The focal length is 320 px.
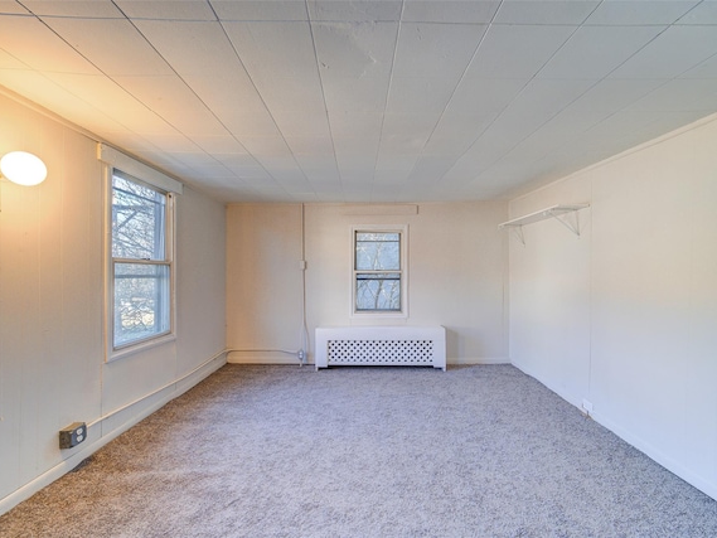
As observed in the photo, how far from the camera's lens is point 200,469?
2.10m

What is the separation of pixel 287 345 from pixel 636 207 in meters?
4.04

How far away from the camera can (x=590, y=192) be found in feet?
8.86

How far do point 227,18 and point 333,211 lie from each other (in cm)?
328

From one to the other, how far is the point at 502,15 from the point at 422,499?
89.8 inches

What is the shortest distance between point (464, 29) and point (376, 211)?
3220mm

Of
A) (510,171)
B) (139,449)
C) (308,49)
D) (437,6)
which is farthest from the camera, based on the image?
(510,171)

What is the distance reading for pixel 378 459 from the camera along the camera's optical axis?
2.16 meters

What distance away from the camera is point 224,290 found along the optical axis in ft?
14.8

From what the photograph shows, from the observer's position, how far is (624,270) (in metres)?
2.34

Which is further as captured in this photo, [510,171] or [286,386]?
[286,386]

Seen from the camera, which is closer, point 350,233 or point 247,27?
point 247,27

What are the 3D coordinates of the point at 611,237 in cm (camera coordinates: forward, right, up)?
(246, 203, 25)

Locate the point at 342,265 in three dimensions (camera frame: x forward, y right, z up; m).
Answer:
(4.48, -0.21, 0.05)

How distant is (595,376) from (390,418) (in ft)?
5.92

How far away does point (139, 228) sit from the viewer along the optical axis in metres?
2.85

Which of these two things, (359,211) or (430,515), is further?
(359,211)

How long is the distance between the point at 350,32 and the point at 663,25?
1149mm

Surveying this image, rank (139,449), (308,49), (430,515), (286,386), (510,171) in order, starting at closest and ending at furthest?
1. (308,49)
2. (430,515)
3. (139,449)
4. (510,171)
5. (286,386)

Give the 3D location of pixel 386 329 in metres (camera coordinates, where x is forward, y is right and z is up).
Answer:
(4.19, 0.38, -0.79)

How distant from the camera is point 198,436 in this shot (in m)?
2.53

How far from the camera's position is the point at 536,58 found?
1.32 m

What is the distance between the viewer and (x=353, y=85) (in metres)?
1.56
